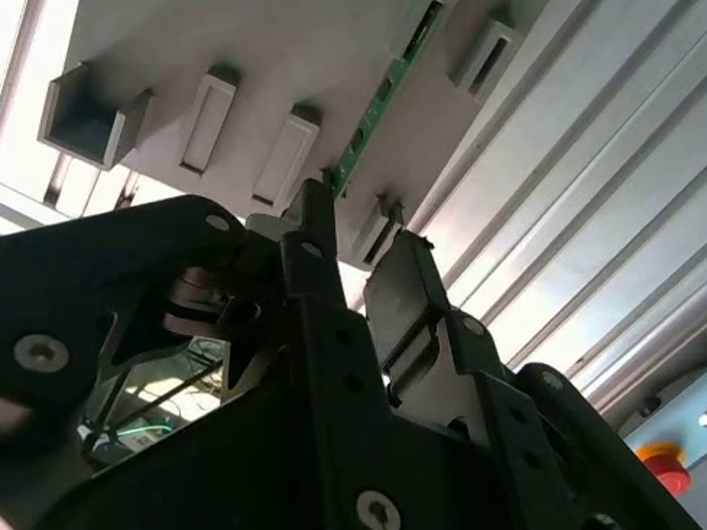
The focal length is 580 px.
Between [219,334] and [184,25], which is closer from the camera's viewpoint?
[219,334]

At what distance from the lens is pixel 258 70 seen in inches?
11.58

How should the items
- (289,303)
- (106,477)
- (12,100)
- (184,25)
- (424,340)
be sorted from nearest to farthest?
(106,477) → (289,303) → (424,340) → (184,25) → (12,100)

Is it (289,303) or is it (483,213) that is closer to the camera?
(289,303)

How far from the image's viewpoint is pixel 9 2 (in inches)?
11.10

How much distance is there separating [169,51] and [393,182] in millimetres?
138

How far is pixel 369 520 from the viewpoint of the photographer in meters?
0.066

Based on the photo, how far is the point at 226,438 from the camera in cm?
7.4

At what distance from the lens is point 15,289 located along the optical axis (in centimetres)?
7.5

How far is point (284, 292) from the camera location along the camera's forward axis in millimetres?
107

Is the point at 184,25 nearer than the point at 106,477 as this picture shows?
No

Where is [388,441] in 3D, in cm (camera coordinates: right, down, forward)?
(0.5, 2.4, 7.8)

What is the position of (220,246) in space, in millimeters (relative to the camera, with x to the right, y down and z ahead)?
(-25, -4, 107)

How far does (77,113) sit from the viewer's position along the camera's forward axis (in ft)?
0.958

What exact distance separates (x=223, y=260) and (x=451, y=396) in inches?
1.97

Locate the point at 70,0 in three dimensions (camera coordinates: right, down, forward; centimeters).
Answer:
(-14.4, -13.5, 28.2)

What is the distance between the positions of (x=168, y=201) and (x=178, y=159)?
0.211m

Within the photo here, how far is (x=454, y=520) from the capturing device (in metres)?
0.079

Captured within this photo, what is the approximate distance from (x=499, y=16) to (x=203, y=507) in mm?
279

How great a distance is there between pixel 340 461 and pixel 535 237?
30.8 centimetres

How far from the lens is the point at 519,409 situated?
0.099 meters

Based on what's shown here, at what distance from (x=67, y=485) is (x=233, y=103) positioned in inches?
10.38

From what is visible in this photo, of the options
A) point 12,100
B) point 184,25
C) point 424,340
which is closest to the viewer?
point 424,340
